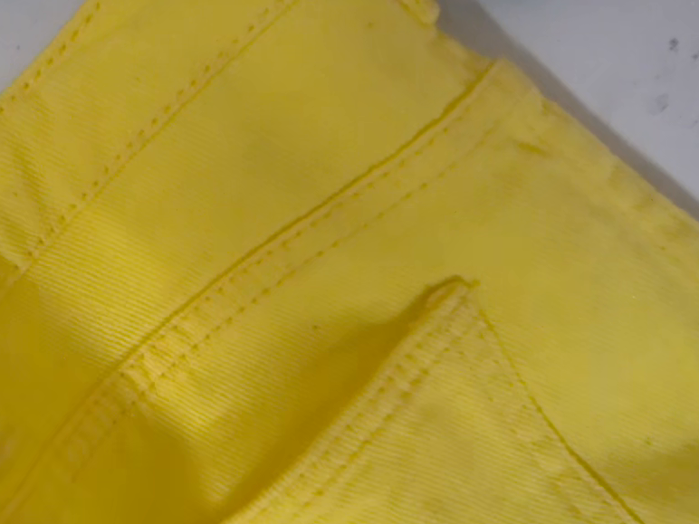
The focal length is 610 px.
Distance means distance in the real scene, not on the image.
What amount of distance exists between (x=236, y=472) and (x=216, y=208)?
60 millimetres

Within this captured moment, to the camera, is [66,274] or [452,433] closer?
[66,274]

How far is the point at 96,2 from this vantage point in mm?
136

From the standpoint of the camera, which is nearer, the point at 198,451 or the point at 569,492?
the point at 198,451

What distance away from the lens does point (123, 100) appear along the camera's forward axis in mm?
137

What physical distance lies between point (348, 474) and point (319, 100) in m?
0.08

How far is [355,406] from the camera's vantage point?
5.81 inches

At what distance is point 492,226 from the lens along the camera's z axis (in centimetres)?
16.1

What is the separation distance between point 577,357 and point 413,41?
8.0 cm

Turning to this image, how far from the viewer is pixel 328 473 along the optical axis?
0.477ft

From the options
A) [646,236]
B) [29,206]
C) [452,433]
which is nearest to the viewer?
[29,206]

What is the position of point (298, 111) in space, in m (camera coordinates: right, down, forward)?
(-0.013, -0.032, 0.146)

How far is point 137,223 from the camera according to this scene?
13.6 centimetres

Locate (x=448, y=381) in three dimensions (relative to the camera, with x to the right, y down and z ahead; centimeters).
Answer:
(2.1, 2.7, 15.5)

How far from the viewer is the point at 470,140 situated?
0.16 meters

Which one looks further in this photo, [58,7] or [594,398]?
[594,398]

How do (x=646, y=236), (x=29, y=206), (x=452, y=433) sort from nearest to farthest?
(x=29, y=206) → (x=452, y=433) → (x=646, y=236)

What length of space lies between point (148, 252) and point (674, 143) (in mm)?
137

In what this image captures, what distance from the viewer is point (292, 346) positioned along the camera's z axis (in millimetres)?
148

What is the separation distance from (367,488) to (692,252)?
0.306 ft

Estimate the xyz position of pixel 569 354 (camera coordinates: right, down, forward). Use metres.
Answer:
(0.048, 0.021, 0.167)

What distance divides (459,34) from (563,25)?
1.01 inches

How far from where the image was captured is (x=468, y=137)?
15.8 cm
